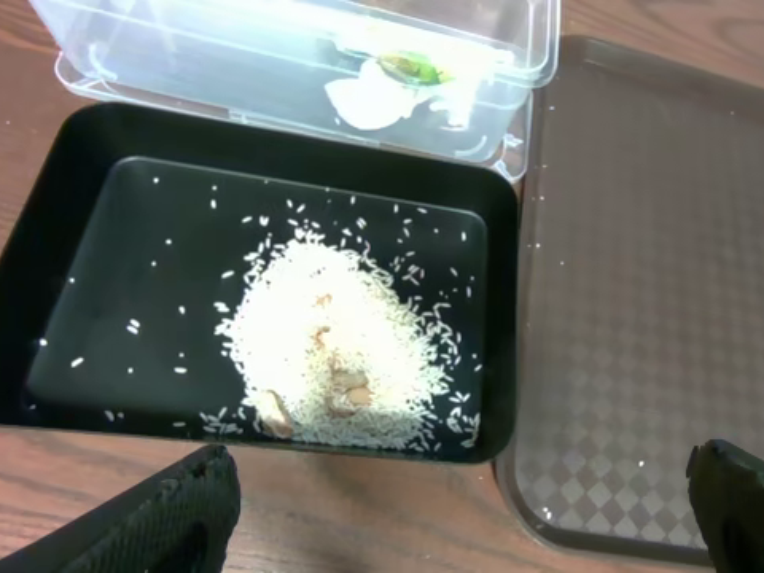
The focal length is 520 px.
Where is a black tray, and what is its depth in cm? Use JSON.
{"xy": [123, 249], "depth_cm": 30.9}
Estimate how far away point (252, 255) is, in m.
0.324
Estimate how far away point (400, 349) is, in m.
0.318
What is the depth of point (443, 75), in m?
0.306
